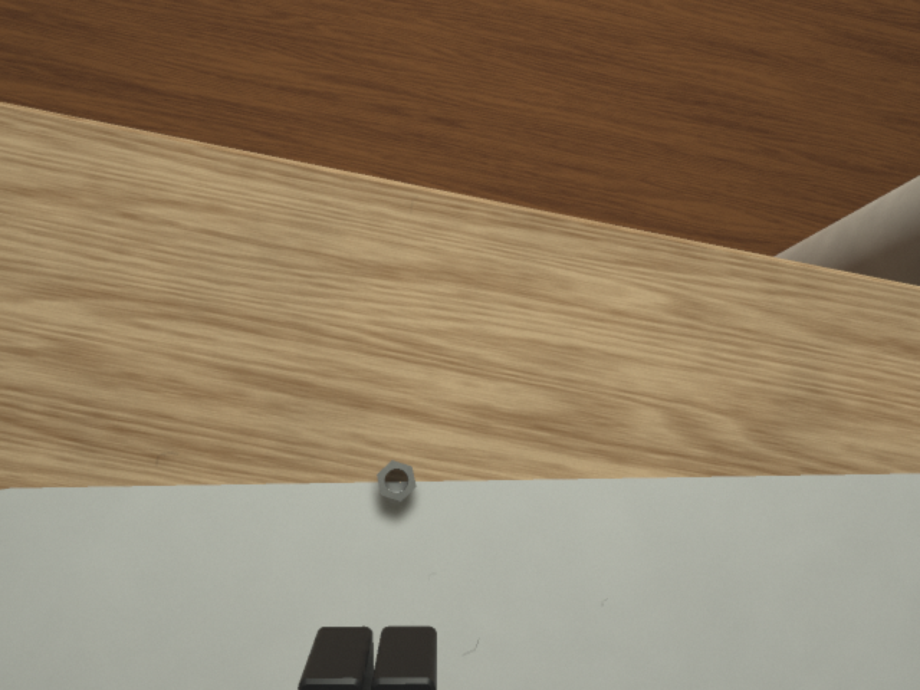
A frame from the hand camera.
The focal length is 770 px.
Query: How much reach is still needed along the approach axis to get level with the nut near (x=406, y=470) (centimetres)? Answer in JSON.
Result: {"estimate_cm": 9.7}
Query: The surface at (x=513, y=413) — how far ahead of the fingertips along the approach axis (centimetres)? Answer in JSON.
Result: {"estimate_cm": 11.0}
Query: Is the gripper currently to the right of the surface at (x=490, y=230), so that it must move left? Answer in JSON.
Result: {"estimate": false}
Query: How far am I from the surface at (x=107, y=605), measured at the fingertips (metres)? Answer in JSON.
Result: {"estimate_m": 0.119}
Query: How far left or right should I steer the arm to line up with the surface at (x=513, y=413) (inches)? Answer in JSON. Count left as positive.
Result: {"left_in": -1.1}
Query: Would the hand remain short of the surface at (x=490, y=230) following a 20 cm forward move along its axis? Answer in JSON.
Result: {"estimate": false}
